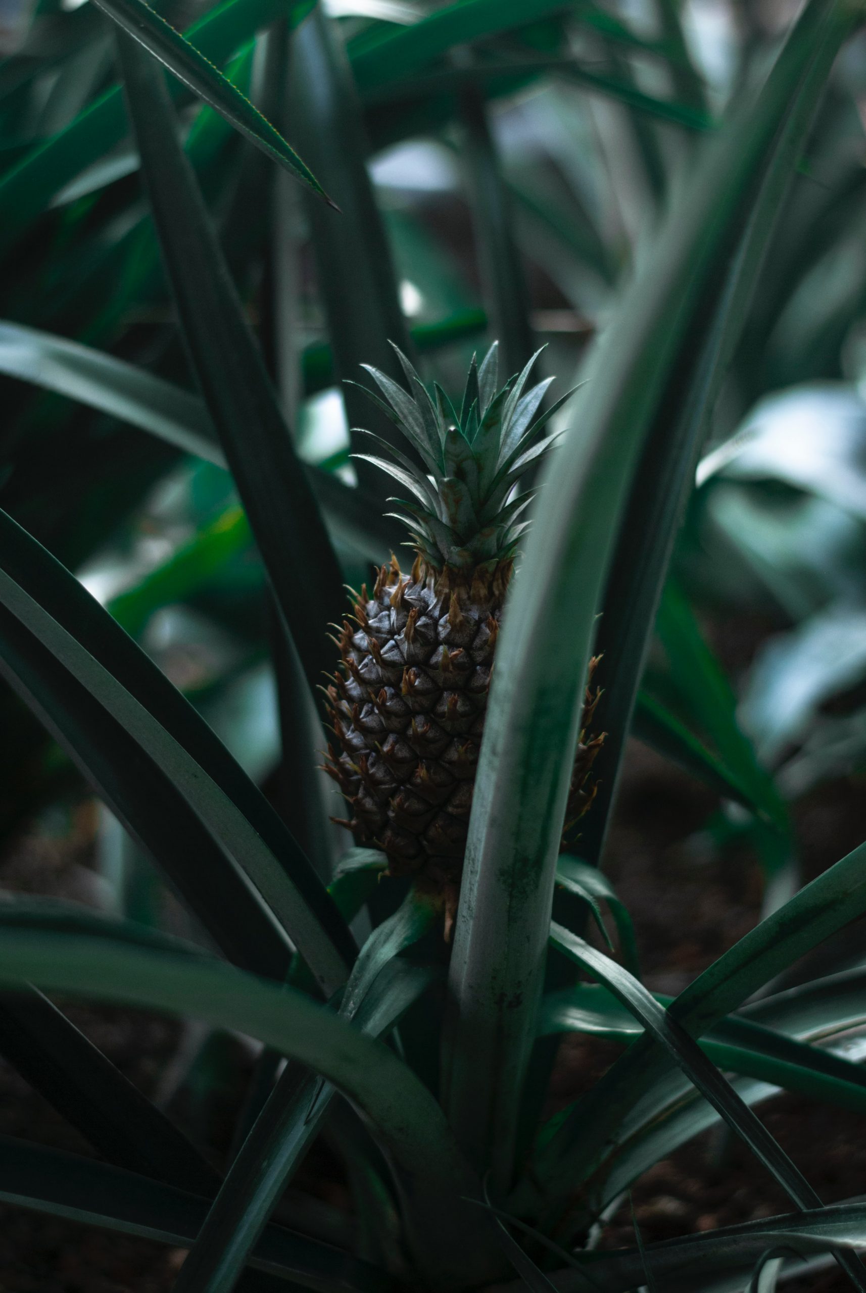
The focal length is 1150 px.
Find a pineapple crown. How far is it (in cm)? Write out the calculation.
Pixel: (463, 460)
Edge pixels: (458, 569), (473, 357)
Size in the image = √((473 − 458)² + (569 − 357)²) = 213 px
Actual size ≈ 8.7 cm
Distance from the camera = focal length × actual size / size in the image = 1150 × 8.7 / 213 = 47.0 cm
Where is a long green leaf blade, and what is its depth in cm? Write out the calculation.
Pixel: (237, 377)
Edge pixels: (123, 35), (314, 692)
Size in the image = √((314 − 123)² + (692 − 35)²) = 684 px
Actual size ≈ 31.8 cm
Distance from the camera = focal length × actual size / size in the image = 1150 × 31.8 / 684 = 53.5 cm
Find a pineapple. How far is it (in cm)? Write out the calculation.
Pixel: (436, 622)
Edge pixels: (446, 933), (492, 348)
Size in the image = √((492 − 446)² + (933 − 348)²) = 587 px
Actual size ≈ 23.9 cm
Distance from the camera = focal length × actual size / size in the image = 1150 × 23.9 / 587 = 46.8 cm
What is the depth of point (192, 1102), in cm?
67.3
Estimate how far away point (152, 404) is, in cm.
59.2
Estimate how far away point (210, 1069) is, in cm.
68.3
